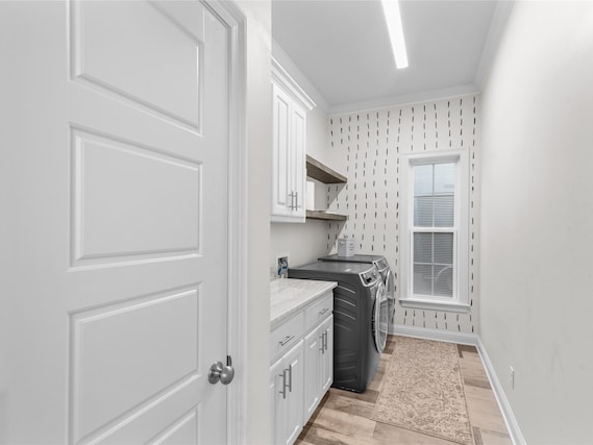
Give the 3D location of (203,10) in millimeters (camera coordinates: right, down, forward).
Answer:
(-298, -684, 1022)

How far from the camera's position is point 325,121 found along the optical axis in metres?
3.98

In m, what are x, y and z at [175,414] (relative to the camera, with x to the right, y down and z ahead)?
(-0.35, 0.56, 0.93)

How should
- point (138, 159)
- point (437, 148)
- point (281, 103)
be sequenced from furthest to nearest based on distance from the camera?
point (437, 148)
point (281, 103)
point (138, 159)

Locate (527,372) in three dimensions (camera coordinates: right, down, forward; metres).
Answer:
(1.24, 0.80, 1.63)

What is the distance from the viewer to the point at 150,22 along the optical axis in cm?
85

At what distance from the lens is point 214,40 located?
1.06 meters

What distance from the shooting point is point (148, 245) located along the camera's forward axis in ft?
2.76

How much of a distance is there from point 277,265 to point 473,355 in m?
2.20

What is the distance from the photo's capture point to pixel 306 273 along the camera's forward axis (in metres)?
2.60

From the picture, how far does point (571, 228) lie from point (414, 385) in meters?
1.91

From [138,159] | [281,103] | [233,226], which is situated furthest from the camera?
[281,103]

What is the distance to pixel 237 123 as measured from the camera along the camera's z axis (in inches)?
44.7

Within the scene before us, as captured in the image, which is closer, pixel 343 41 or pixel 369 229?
pixel 343 41

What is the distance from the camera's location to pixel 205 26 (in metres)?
1.03

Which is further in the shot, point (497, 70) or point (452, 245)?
point (452, 245)

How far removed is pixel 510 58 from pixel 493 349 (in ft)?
7.25

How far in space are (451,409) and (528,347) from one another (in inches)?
35.4

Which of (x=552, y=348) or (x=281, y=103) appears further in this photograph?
(x=281, y=103)

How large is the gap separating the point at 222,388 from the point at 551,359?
138cm

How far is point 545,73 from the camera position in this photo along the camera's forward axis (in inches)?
56.0

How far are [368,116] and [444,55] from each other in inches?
45.5

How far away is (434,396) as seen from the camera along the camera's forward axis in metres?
2.36
